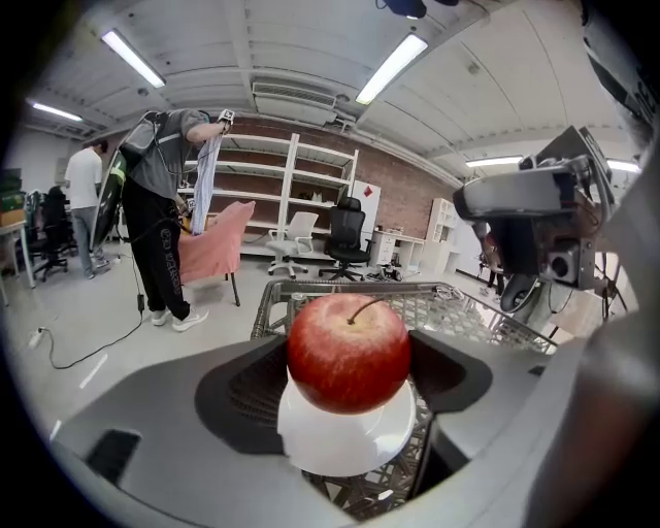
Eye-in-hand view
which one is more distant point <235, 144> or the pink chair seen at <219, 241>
Point <235, 144>, by depth.
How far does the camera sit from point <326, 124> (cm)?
Point <326, 124> sits about 206.1 cm away.
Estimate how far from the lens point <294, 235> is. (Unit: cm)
It's about 187.0 cm away.
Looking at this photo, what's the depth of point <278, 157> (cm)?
Its depth is about 211.3 cm.
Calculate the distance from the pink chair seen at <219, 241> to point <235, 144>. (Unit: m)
Roughly 1.885 m.
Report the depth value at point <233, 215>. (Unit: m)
Roughly 0.894 m from the viewpoint.
